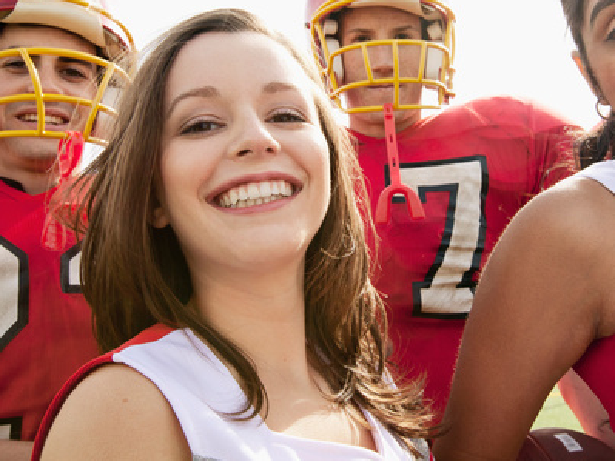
Identify whichever of the football player in helmet located at (423,144) and the red football helmet located at (25,6) lies farther from the camera.
Answer: The football player in helmet
